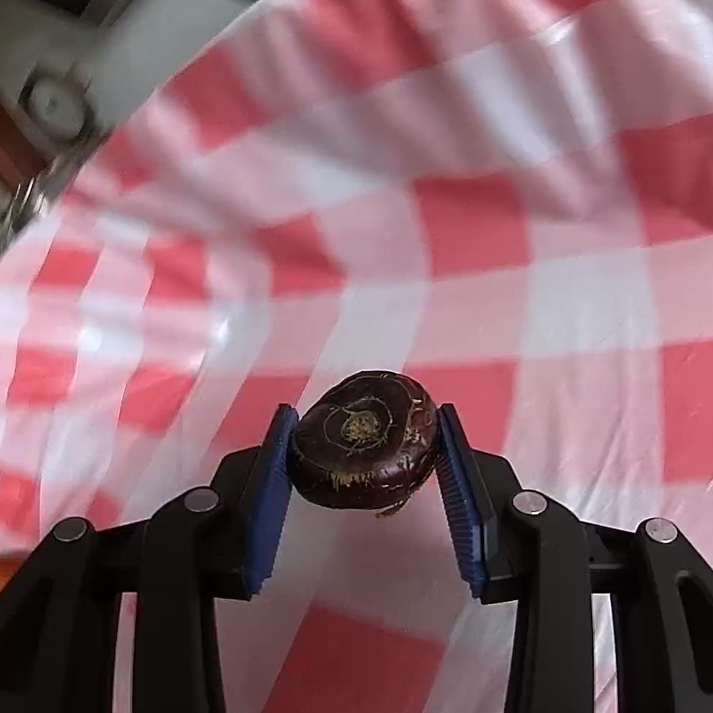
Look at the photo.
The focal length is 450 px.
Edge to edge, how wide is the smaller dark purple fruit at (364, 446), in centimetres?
I'd say 3.6 centimetres.
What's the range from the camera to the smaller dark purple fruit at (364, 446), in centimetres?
10.4 centimetres or so.
